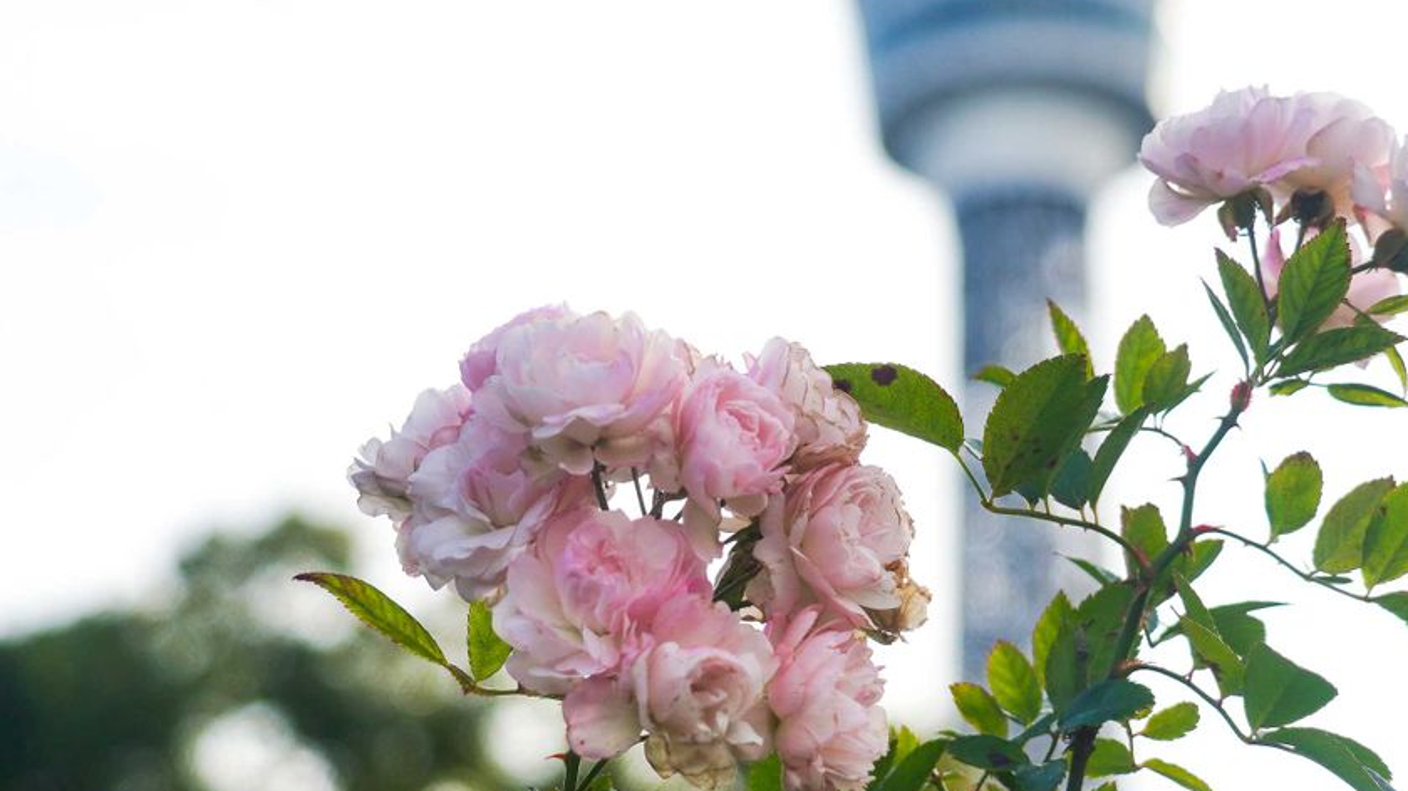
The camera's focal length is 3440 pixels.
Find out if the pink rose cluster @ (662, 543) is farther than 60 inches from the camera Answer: no
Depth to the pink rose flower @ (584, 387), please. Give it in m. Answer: 0.688 meters
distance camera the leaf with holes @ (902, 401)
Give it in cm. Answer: 75.8 centimeters
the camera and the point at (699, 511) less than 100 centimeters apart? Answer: yes
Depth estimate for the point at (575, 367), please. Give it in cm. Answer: 68.9 centimeters
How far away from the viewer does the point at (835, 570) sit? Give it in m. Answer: 0.709 meters
